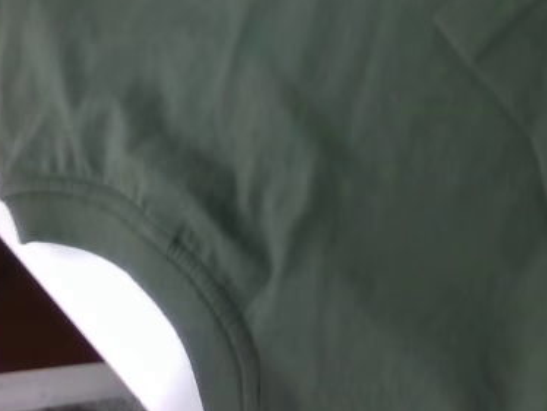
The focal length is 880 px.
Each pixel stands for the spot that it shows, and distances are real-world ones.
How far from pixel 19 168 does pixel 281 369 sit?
161 mm

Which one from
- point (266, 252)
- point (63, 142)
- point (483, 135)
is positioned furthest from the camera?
point (63, 142)

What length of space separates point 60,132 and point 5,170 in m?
0.041

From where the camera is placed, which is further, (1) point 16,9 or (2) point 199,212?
(1) point 16,9

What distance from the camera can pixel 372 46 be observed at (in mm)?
277

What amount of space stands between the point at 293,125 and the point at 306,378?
3.25 inches

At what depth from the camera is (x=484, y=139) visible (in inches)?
9.91

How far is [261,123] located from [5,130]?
15.3 centimetres

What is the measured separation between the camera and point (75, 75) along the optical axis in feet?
1.216

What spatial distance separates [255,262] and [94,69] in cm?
11.8

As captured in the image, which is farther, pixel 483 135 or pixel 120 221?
pixel 120 221

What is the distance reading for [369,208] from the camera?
27.7 cm

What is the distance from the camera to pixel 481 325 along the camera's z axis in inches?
9.87

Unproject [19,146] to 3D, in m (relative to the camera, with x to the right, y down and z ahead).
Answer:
(-0.110, -0.026, 0.391)

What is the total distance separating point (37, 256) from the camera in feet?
1.323

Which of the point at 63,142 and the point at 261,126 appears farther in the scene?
the point at 63,142

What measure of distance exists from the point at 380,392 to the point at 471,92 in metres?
0.094

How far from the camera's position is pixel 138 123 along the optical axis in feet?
1.112

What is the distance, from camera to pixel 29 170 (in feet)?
1.259

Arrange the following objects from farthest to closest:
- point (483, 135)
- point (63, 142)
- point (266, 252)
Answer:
point (63, 142) > point (266, 252) > point (483, 135)

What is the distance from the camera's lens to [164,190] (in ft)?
1.066

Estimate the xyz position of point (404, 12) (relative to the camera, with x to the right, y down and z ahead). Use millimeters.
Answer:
(40, -60, 270)

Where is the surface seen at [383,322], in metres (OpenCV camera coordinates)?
(0.034, 0.036, 0.270)
